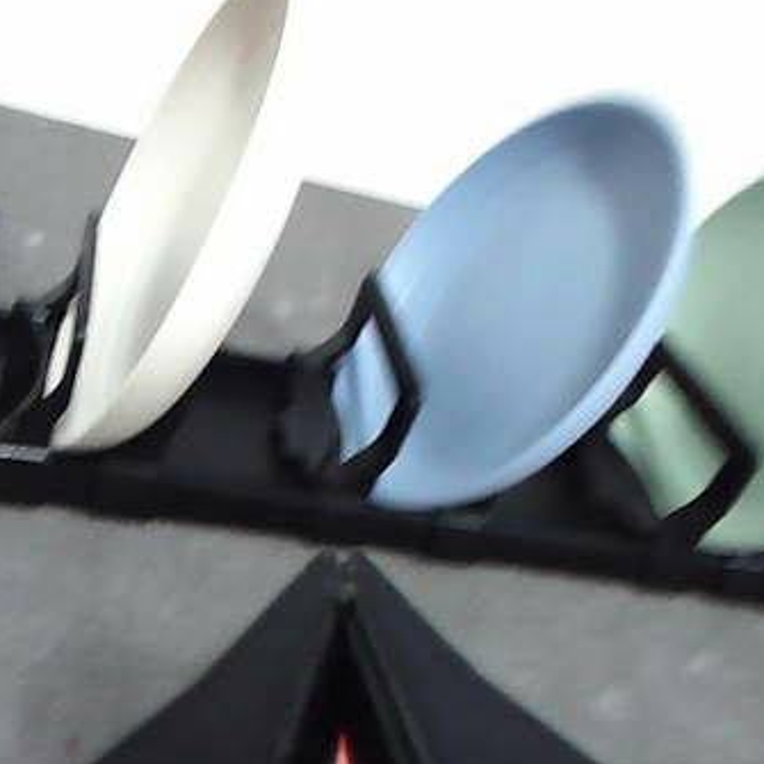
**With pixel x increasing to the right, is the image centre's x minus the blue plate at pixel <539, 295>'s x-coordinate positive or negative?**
negative

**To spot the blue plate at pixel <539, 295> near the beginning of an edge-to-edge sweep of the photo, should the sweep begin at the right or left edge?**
right

